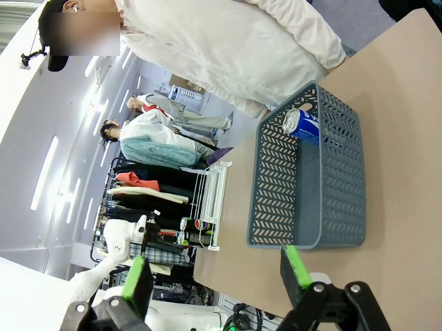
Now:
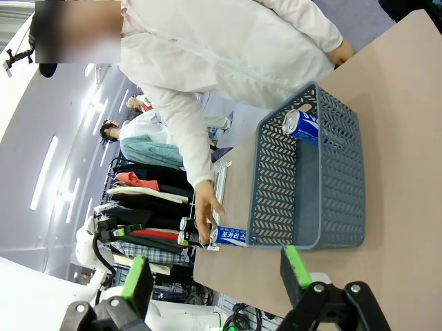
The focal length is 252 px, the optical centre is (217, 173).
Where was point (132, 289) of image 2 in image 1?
on the gripper
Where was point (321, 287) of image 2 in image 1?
on the gripper
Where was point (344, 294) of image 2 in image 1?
on the gripper
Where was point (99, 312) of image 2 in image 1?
on the gripper
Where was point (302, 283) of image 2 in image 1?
on the gripper
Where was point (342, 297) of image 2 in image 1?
on the gripper
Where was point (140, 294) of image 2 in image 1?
on the gripper
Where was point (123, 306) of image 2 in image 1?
on the gripper
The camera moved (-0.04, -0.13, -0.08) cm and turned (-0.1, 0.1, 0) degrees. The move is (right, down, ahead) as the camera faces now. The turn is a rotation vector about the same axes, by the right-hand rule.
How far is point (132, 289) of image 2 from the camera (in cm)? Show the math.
Same point in image 1: it moves with the camera, so can't triangulate
Depth by eye ≈ 9.9 cm
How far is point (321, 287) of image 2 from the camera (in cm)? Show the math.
Same point in image 1: it moves with the camera, so can't triangulate
Depth by eye ≈ 9.2 cm
